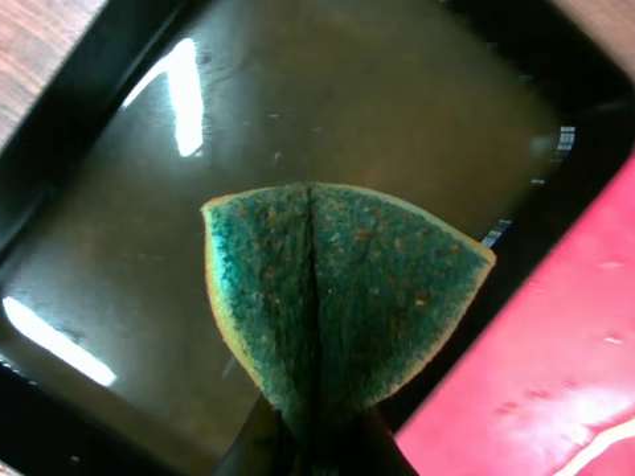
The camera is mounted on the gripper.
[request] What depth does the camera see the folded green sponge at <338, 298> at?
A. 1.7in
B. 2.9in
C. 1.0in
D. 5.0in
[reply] B
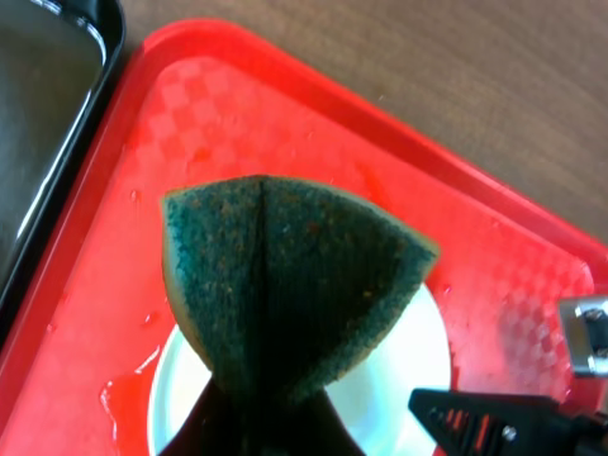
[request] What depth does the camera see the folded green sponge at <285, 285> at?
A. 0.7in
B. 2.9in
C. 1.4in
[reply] B
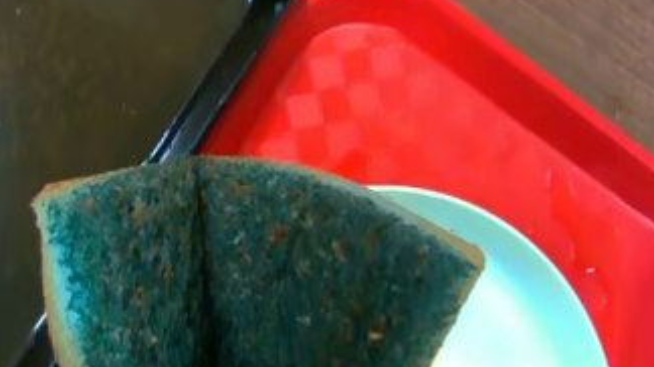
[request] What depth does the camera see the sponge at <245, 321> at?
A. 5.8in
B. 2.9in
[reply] B
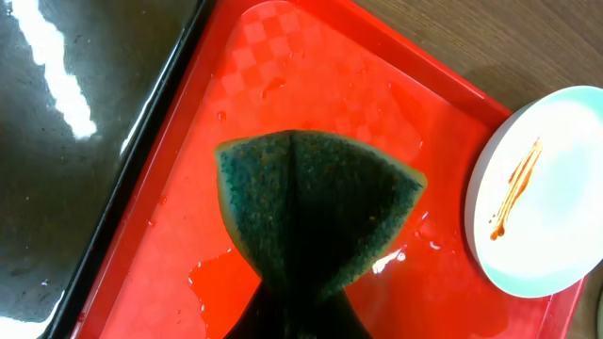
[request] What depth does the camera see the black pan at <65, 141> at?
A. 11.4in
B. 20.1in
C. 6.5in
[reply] C
